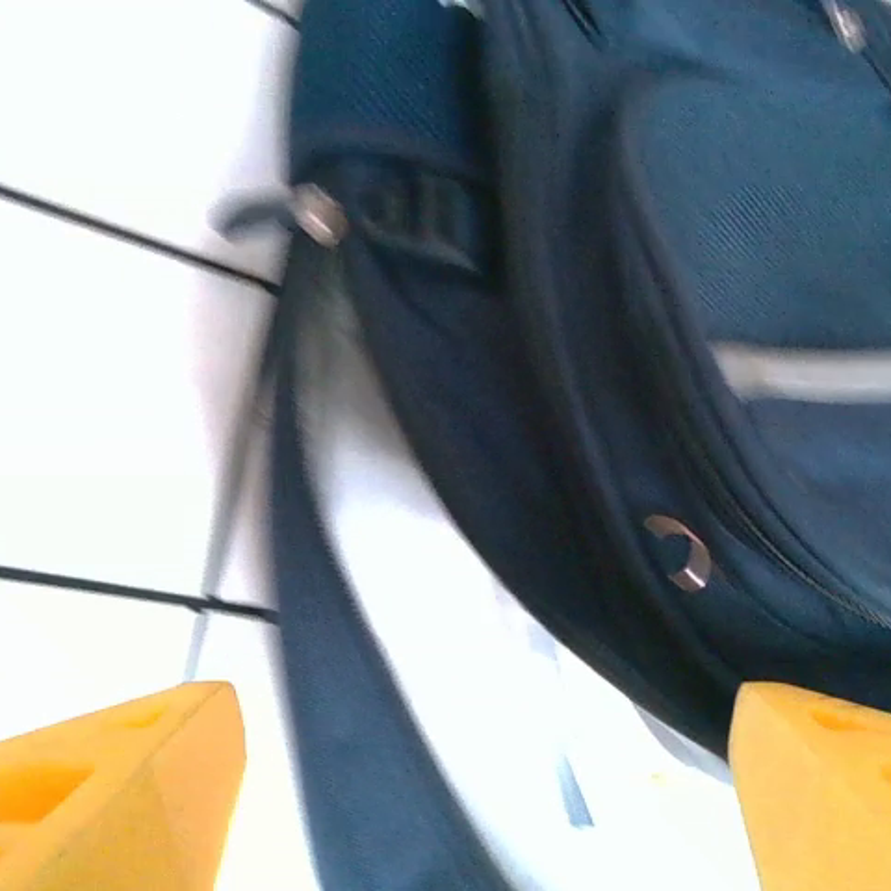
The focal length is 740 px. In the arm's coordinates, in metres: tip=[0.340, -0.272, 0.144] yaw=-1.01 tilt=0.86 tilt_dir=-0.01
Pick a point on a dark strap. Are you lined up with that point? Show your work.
Dark strap: pixel (342, 706)
Where the gripper would land if lowered straight down: (232, 665)
Offset right in the image ≈ 0.021 m
Offset up in the image ≈ -0.010 m
Image right, in the arm's axes = (cos(yaw), sin(yaw)) = (cos(-1.01), sin(-1.01)) = (0.532, -0.847)
Image up, in the arm's axes = (-sin(yaw), cos(yaw)) = (0.847, 0.532)
Move = offset right × image right + offset up × image up = 0.021 × (0.532, -0.847) + (-0.010) × (0.847, 0.532) = (0.003, -0.023) m
Target = tip + move = (0.340, -0.272) + (0.003, -0.023) = (0.343, -0.295) m
Distance to move = √(0.003² + (-0.023)²) = 0.023 m
Lined up (within 0.02 m)? 0.023 ≥ 0.02, so no
